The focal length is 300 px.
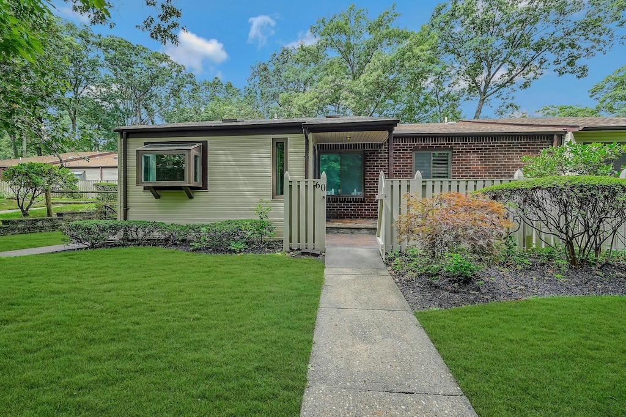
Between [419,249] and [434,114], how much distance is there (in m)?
20.9

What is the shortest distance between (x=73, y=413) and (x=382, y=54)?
22.5 metres

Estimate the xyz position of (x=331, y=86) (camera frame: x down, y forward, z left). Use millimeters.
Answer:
(-8000, 19766, -1183)

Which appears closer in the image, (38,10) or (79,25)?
(38,10)

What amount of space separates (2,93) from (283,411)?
18.6 feet

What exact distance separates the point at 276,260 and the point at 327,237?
2.25 meters

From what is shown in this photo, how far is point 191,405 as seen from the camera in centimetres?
177

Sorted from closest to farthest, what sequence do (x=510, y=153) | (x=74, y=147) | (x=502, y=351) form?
(x=502, y=351)
(x=74, y=147)
(x=510, y=153)

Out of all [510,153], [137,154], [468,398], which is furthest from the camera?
[510,153]

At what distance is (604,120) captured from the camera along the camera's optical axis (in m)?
10.2

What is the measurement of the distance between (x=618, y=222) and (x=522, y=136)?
233 inches

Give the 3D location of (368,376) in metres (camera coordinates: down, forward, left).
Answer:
(1.20, 2.15, -0.40)

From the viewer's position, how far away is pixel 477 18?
67.4ft

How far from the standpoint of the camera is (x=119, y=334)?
8.78 feet

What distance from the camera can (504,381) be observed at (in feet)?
6.62

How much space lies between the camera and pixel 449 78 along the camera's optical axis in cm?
2252

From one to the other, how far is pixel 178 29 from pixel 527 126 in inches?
401

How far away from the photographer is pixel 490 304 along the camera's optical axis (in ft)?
11.2

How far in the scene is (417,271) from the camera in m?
4.41

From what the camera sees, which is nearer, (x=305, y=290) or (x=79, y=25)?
(x=305, y=290)

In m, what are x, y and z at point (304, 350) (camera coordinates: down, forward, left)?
(1.15, 2.45, 0.07)

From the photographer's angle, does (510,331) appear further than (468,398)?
Yes

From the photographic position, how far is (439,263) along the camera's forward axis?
13.7 feet
